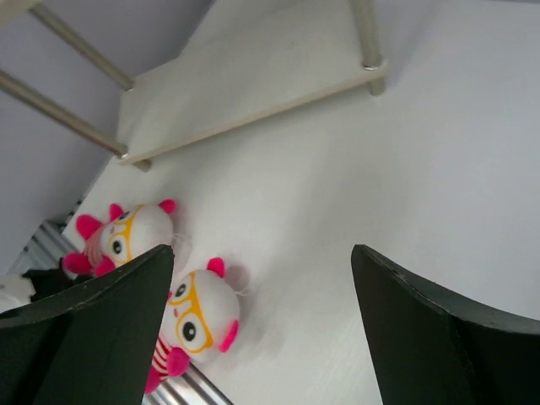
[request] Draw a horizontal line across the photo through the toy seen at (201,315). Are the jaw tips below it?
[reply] No
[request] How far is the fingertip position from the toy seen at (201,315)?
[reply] About 30.7 cm
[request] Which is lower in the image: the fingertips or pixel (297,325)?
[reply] Pixel (297,325)
